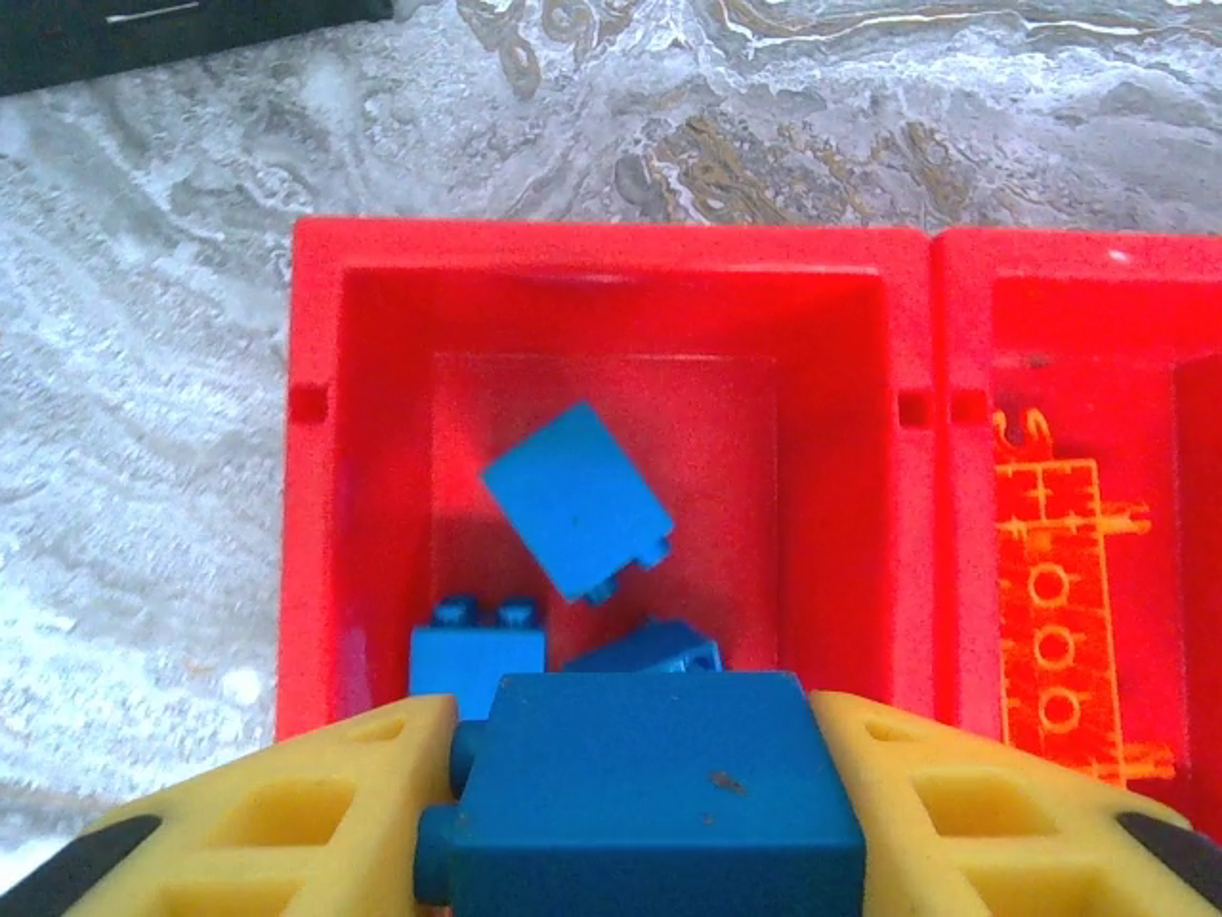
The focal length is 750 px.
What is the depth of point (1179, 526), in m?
0.219
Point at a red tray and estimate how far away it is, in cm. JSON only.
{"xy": [753, 362], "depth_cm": 21.5}
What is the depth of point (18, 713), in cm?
20.2
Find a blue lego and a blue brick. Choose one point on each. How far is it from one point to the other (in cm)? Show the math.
Blue lego: at (566, 486), depth ≈ 17.9 cm
Blue brick: at (464, 658), depth ≈ 17.5 cm
Difference in the image plane ≈ 4.6 cm
Depth difference = 17.9 − 17.5 = 0.4 cm
Straight-line distance = √(difference in the image plane² + depth difference²) = √(4.6² + 0.4²) = 4.6 cm
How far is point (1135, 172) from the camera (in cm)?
22.7
